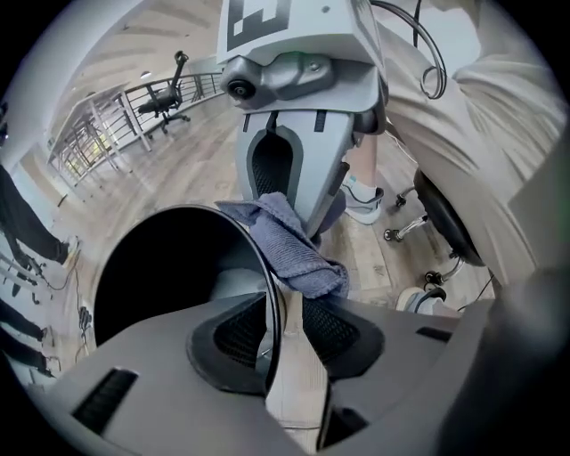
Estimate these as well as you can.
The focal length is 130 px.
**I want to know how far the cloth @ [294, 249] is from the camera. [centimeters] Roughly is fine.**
about 10 cm

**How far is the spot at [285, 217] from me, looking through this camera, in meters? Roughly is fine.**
about 0.10 m

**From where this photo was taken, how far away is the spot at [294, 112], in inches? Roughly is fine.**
about 3 in

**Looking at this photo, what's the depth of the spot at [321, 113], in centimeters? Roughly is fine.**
about 7 cm

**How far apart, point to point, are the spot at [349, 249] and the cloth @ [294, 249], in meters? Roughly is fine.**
about 0.32 m

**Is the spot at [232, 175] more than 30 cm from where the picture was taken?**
yes

